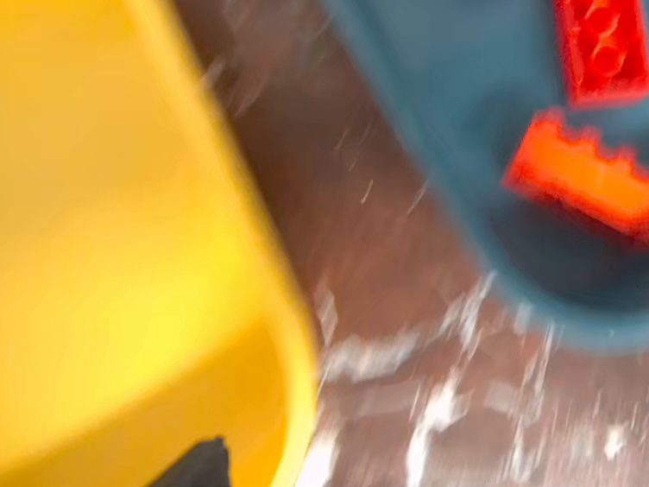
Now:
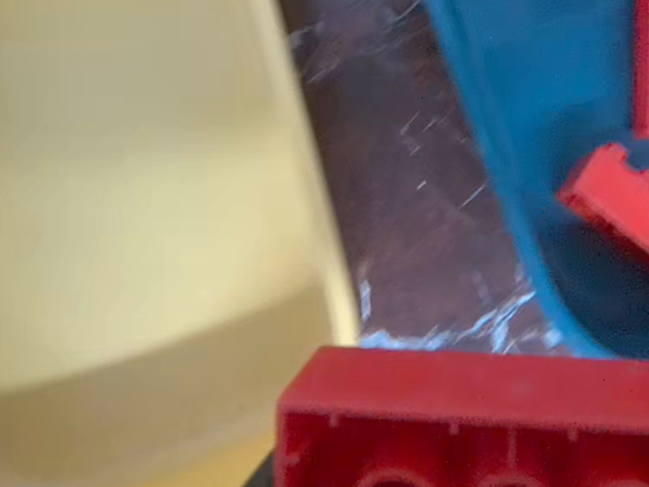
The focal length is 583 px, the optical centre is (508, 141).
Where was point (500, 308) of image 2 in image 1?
[465, 300]
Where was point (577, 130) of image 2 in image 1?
[513, 111]
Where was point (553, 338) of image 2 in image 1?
[521, 319]
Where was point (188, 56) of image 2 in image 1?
[105, 111]
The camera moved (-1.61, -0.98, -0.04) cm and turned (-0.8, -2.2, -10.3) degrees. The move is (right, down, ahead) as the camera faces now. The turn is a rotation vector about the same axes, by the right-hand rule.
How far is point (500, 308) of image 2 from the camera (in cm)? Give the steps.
Match in image 1: (465, 300)
Lens distortion: small, but non-square pixels can throw off triangulation
Depth by eye ≈ 24.1 cm
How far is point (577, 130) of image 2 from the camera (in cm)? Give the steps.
Match in image 1: (513, 111)
Lens distortion: small
With the camera's turn undone = (513, 111) rotated by (0.8, 2.2, 10.3) degrees = (541, 106)
Disparity in x = 541 - 577 = -36 px
Pixels from centre = 541 - 508 = 33 px
Depth = (focal length × move right - pixels from centre × move ahead) / disparity = (583 × (-1.61) - 33 × (-0.04)) / (-36) = (-938.63 - (-1.32)) / (-36) = -937.31 / (-36) = 26.0 cm
